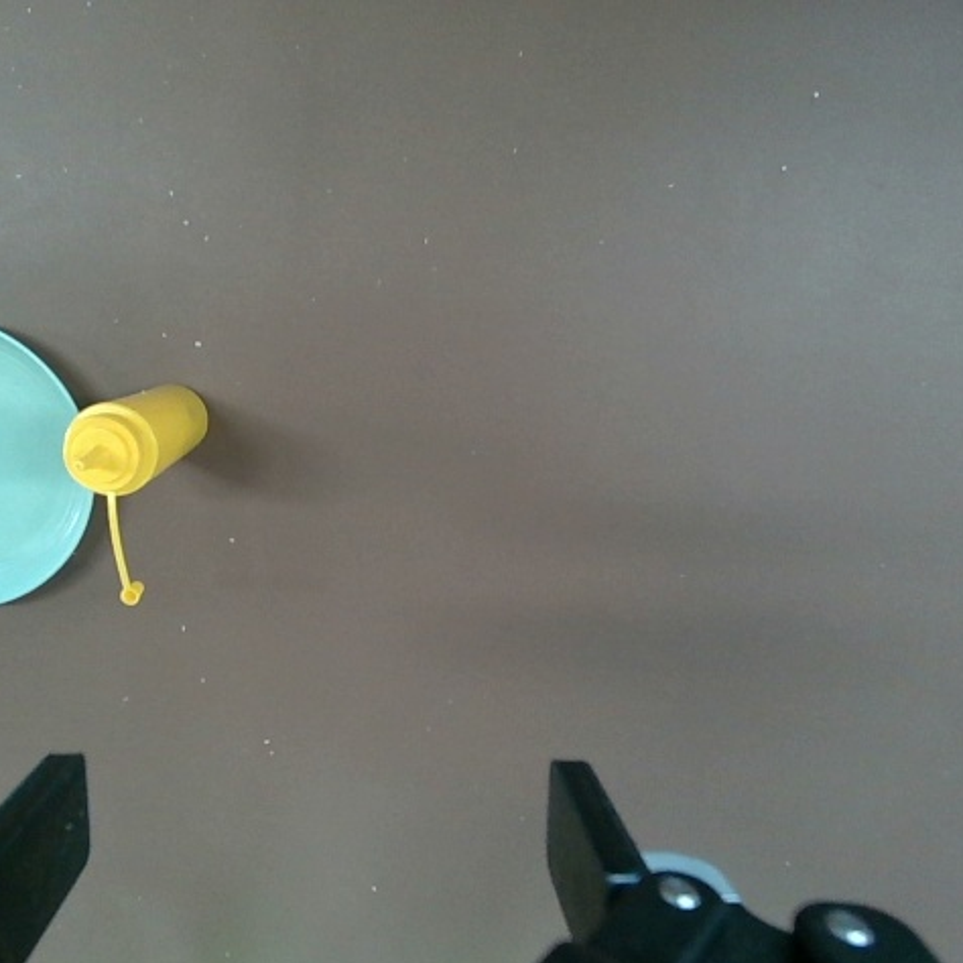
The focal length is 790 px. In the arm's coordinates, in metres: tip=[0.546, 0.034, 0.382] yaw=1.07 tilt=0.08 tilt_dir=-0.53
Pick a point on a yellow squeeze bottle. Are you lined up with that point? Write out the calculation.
Yellow squeeze bottle: pixel (120, 441)
Going straight down, the gripper lands at: (357, 470)
Offset right in the image ≈ -0.113 m
Offset up in the image ≈ 0.041 m
Image right, in the arm's axes = (cos(yaw), sin(yaw)) = (cos(1.07), sin(1.07)) = (0.480, 0.877)
Image up, in the arm's axes = (-sin(yaw), cos(yaw)) = (-0.877, 0.480)
Move = offset right · image right + offset up · image up = -0.113 · (0.480, 0.877) + 0.041 · (-0.877, 0.480) = (-0.090, -0.079) m
Goal = tip + move = (0.546, 0.034) + (-0.090, -0.079) = (0.456, -0.045) m
Distance to move = √((-0.090)² + (-0.079)²) = 0.120 m
Lined up (within 0.02 m)? 0.120 ≥ 0.02, so no
